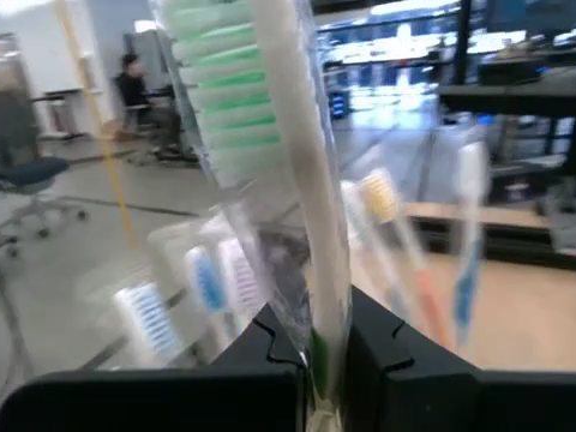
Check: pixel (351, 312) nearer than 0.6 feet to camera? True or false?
true
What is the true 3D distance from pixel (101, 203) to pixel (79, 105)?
approximately 8.7 feet
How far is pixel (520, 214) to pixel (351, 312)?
approximately 1.9 feet
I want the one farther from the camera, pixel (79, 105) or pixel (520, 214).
pixel (79, 105)
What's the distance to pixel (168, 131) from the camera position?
approximately 15.1 feet
